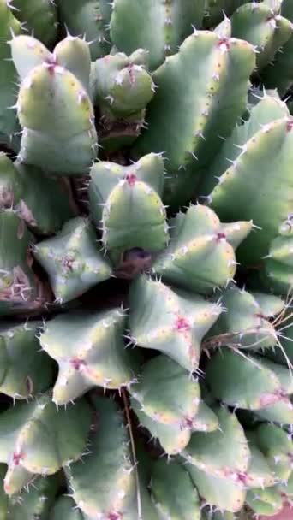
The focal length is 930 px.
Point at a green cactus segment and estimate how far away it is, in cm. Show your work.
Location: (196, 106)
Opposite edges: (167, 202), (220, 38)
Size in the image = √((220 - 167)² + (202 - 38)²) = 172 px
Physical size ≈ 10.0 cm
Distance from the camera = focal length · physical size / size in the image = 930 · 10.0 / 172 = 54.1 cm
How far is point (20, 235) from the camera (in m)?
0.51
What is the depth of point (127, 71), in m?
0.52
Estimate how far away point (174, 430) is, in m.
0.51
